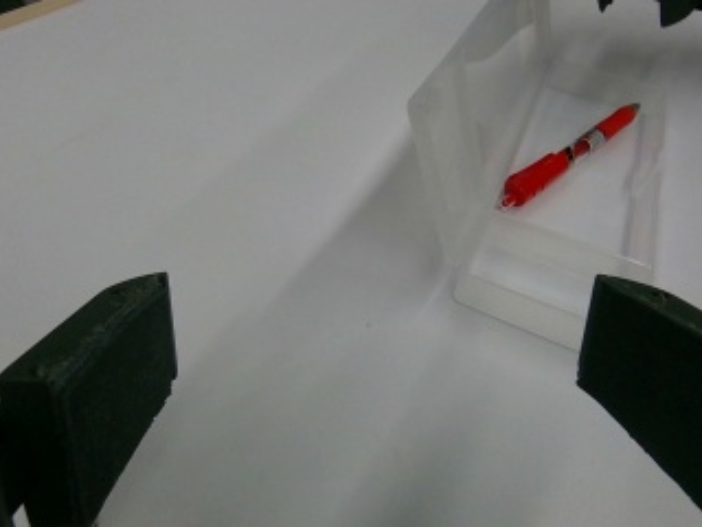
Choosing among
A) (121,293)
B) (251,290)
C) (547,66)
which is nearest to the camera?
(121,293)

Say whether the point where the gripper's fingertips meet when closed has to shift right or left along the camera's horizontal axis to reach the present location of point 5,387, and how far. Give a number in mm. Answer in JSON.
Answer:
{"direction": "left", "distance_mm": 50}

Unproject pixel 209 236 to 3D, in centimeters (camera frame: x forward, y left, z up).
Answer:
(22.6, 6.8, 1.3)

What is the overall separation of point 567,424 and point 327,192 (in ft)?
0.50

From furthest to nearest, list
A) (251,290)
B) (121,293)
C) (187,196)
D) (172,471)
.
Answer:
(187,196) > (251,290) > (172,471) > (121,293)

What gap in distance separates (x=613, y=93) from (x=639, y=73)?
0.05 metres

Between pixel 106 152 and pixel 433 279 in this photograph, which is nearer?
pixel 433 279

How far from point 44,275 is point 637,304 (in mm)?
221

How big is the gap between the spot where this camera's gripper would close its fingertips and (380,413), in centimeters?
7.7

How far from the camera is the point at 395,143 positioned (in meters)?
0.28

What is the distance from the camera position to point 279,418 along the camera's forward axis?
0.17 metres

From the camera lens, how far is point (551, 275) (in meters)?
0.22

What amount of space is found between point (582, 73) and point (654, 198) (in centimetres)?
13.4

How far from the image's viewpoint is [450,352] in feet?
0.64

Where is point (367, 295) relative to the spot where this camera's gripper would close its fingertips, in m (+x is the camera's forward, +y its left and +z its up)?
(0.096, -0.001, -0.006)

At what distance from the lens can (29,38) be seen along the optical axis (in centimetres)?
33.8

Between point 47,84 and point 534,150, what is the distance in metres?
0.31

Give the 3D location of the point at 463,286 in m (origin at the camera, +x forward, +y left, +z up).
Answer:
(0.211, -0.049, -0.010)

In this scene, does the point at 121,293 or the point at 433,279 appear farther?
the point at 433,279

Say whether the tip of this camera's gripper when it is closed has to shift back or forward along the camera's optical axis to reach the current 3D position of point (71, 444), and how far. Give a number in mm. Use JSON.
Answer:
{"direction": "back", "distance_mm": 53}

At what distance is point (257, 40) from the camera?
356 mm

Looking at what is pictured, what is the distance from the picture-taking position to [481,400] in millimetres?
180

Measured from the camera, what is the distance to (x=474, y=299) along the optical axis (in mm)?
210

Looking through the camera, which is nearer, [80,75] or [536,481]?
[536,481]

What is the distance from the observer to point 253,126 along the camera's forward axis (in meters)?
0.28

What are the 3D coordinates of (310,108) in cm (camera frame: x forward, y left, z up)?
(30.1, 2.6, 9.8)

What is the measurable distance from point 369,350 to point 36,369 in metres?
0.14
